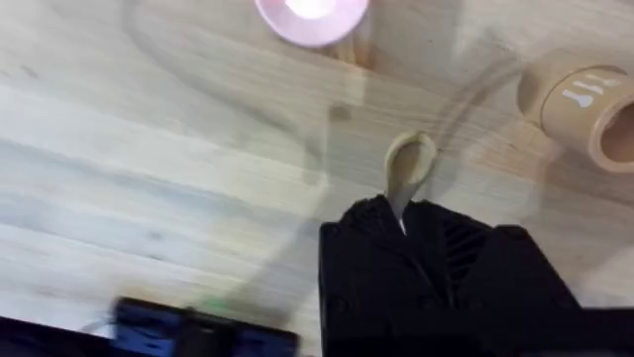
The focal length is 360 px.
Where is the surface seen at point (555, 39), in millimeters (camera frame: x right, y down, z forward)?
(171, -102, 256)

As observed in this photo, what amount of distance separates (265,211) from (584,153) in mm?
245

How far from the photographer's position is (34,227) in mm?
340

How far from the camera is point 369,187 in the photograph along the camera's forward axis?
31.4 centimetres

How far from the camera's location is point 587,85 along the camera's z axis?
0.808ft

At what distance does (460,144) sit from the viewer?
0.965ft

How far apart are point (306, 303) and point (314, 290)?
0.021 meters

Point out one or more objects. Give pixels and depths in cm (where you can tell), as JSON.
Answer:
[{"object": "tan container", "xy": [584, 107], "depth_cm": 23.7}, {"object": "pink plate", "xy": [310, 10]}, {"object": "pale wooden spoon", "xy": [408, 167]}]

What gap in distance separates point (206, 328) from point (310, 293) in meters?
0.115

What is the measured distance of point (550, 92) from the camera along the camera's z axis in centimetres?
27.4

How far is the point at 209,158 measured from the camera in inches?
11.95

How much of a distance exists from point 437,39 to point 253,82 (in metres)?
0.138

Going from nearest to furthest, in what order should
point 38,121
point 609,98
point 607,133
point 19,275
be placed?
point 609,98 < point 607,133 < point 38,121 < point 19,275

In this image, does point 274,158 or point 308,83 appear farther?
point 274,158

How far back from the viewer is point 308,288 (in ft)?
1.208

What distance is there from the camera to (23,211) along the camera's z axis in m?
0.332

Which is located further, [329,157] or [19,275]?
[19,275]

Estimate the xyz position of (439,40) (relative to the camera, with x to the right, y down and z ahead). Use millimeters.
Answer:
(89, -101, 258)
